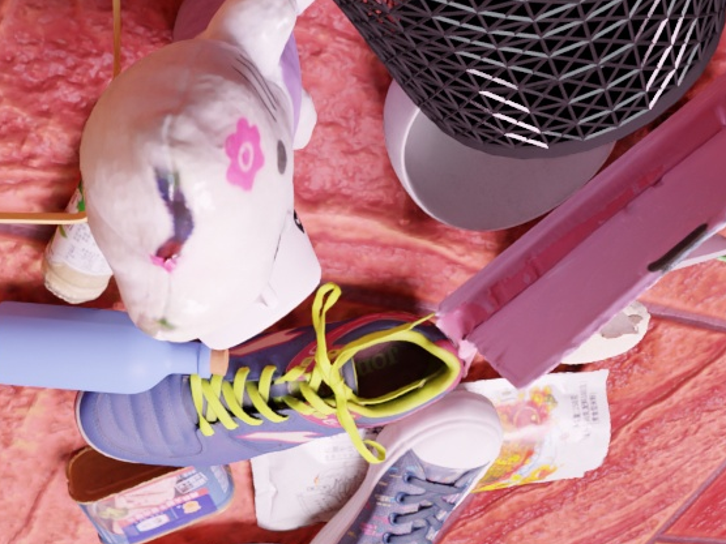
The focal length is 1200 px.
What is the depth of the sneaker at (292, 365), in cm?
74.8
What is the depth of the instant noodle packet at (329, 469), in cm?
90.8
